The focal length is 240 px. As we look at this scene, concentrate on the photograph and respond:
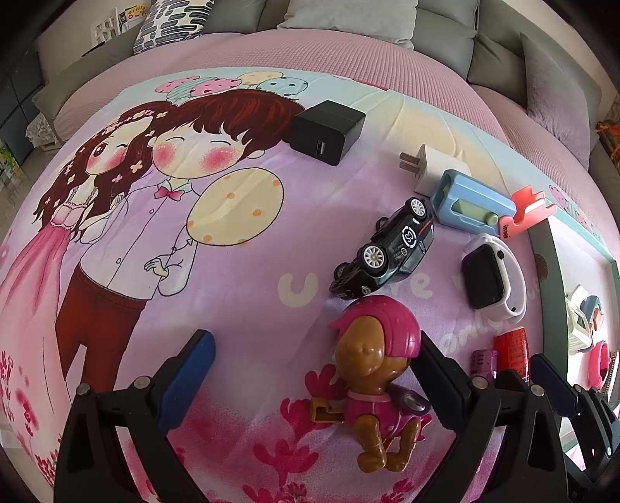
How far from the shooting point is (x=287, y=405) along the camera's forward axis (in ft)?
0.318

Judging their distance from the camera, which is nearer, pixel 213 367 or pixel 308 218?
pixel 213 367

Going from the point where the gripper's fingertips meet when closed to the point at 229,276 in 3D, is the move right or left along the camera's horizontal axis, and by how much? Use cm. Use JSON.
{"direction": "left", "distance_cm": 4.2}

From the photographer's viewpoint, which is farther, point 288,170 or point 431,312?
point 288,170

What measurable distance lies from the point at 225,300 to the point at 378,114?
0.721ft

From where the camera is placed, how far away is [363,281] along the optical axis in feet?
0.321

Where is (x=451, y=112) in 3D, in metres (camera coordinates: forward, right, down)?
(0.253, 0.213, -0.232)

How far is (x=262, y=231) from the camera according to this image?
0.136 metres

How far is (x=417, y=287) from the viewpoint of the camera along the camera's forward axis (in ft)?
0.420

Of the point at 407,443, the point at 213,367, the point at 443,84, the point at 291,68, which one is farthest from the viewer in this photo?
the point at 443,84

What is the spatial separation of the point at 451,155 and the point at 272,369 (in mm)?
232

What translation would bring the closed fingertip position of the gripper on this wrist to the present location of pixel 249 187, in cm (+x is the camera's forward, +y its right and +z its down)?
(1.8, -3.9, -8.7)

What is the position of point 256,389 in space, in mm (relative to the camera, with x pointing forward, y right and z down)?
(99, -25, 58)

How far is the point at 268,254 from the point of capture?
13.0cm

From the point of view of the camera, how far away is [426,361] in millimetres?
86

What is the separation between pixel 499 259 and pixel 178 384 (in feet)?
0.557

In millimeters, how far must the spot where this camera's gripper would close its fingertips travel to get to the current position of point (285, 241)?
51

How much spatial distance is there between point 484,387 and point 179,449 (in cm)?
14.0

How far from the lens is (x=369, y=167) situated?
0.531ft

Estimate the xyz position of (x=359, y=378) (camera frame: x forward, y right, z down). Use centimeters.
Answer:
(8.2, 1.9, 4.3)

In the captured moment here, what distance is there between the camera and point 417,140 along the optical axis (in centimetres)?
18.3

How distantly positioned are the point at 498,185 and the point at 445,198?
0.402 feet

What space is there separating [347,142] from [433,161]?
0.207ft

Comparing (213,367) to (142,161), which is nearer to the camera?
(213,367)

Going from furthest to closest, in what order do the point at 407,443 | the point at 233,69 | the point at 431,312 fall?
the point at 233,69 → the point at 431,312 → the point at 407,443

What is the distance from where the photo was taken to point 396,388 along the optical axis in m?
0.082

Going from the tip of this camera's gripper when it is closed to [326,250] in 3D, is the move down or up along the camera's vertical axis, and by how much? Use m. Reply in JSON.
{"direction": "up", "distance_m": 0.044}
